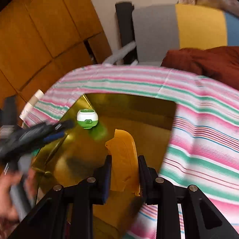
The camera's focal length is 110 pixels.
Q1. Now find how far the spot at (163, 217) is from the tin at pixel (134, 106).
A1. 238 mm

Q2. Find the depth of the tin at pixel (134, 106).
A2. 262 mm

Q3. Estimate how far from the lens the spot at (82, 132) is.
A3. 283 mm

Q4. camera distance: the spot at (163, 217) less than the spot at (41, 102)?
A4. Yes

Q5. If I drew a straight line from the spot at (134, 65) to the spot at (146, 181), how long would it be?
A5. 1003 mm

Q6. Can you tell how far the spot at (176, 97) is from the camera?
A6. 260 mm

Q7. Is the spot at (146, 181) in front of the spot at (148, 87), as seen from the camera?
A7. Yes

